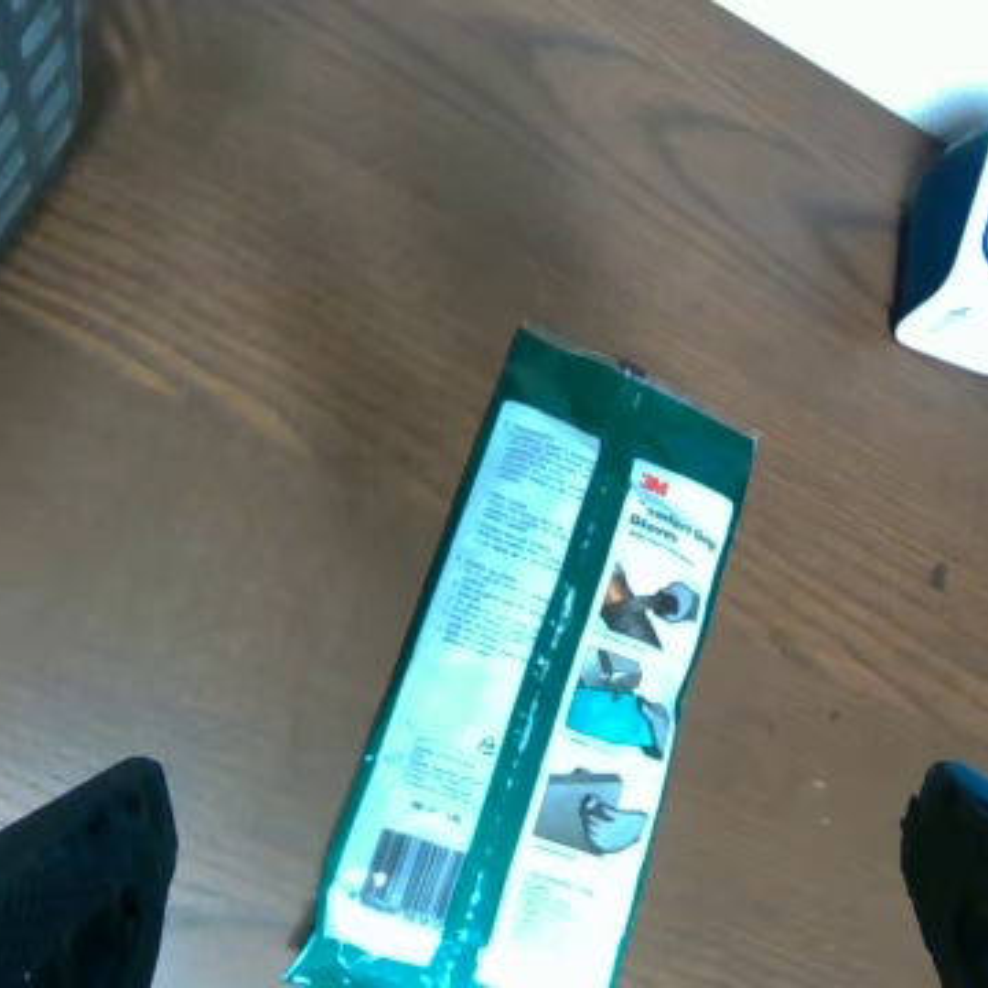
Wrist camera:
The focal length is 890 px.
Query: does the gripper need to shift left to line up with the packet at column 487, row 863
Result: yes
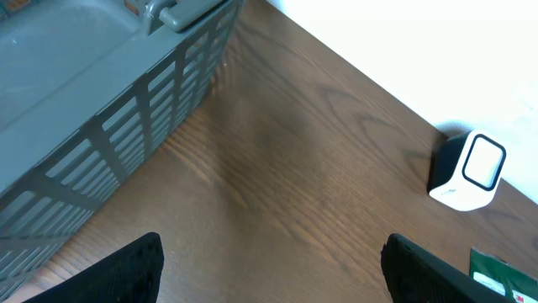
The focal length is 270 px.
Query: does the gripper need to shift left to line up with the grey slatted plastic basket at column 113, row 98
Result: yes
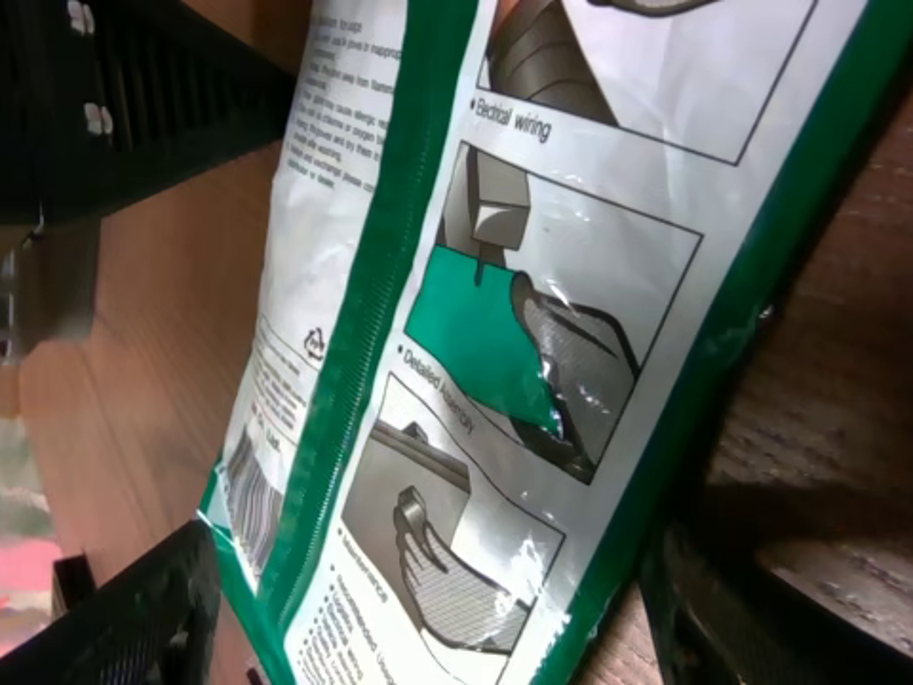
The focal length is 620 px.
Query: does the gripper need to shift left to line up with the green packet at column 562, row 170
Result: no
